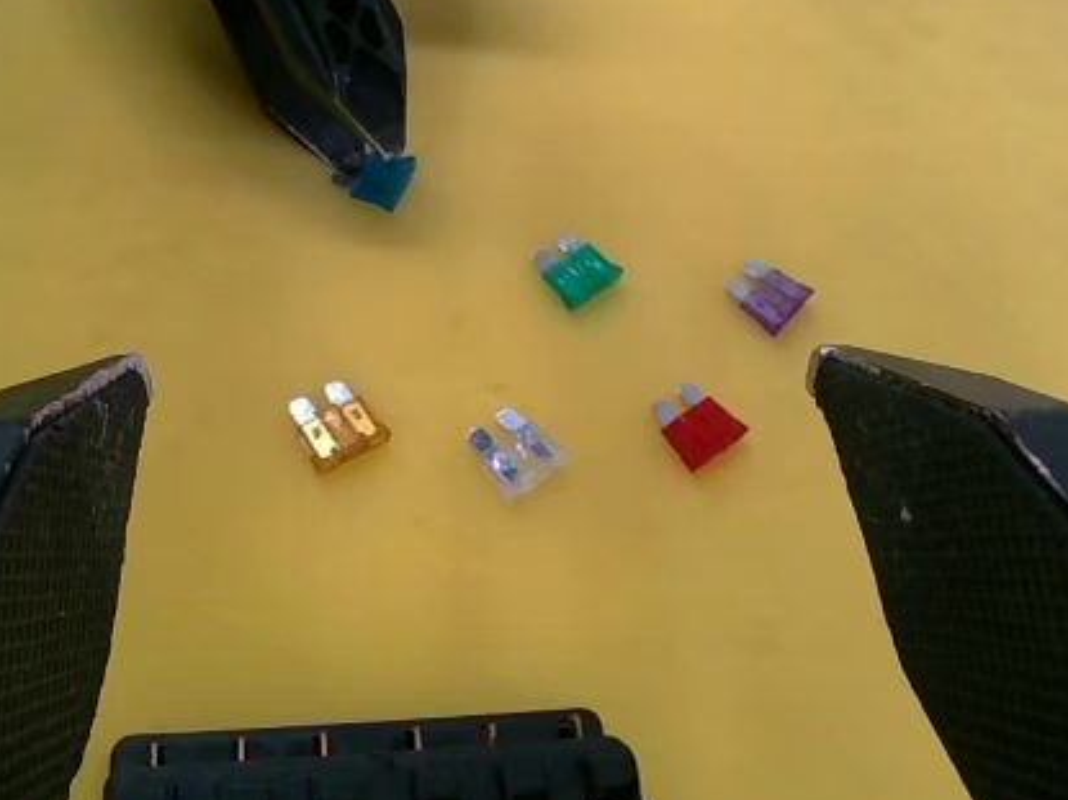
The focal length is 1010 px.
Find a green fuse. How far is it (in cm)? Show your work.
Position in the image: (580, 273)
Opposite edges: (559, 241), (598, 293)
Size in the image = √((598 - 559)² + (293 - 241)²) = 65 px
Real size ≈ 1.8 cm
Distance from the camera = focal length · real size / size in the image = 1010 · 1.8 / 65 = 28.0 cm
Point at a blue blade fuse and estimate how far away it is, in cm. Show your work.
Position in the image: (768, 294)
Opposite edges: (742, 270), (795, 315)
Size in the image = √((795 - 742)² + (315 - 270)²) = 70 px
Real size ≈ 1.9 cm
Distance from the camera = focal length · real size / size in the image = 1010 · 1.9 / 70 = 27.4 cm
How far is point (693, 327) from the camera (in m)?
0.270
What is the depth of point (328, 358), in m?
0.244
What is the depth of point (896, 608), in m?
0.089
